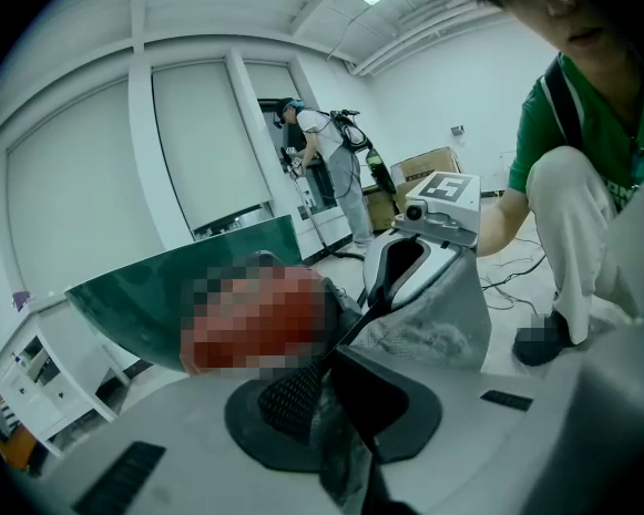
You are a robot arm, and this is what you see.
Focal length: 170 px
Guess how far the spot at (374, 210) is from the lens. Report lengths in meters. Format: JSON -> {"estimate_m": 1.688}
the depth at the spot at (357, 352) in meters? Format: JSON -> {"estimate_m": 0.088}
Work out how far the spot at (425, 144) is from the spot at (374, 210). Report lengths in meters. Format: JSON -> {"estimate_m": 1.698}
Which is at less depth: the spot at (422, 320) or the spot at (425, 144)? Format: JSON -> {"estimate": "spot at (422, 320)"}
